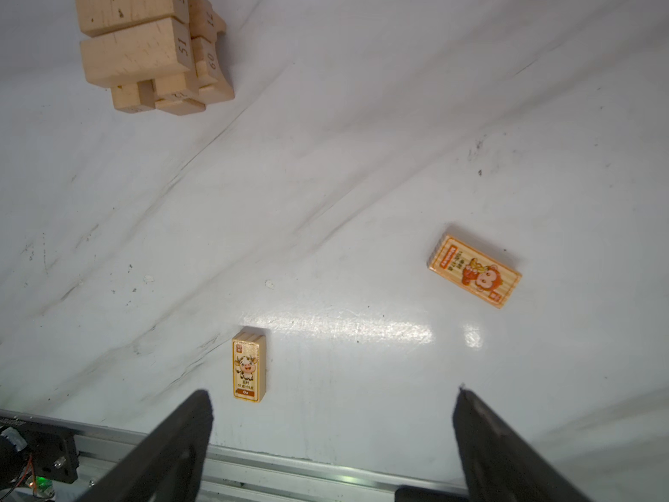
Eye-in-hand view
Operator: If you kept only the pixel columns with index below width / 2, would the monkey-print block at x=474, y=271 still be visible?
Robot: No
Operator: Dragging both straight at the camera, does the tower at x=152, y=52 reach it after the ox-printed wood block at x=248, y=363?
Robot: No
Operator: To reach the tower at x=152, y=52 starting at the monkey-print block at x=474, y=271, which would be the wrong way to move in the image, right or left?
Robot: Right
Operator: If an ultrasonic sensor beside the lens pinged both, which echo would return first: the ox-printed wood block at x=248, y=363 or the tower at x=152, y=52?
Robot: The tower
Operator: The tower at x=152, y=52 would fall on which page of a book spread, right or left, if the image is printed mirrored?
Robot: Right
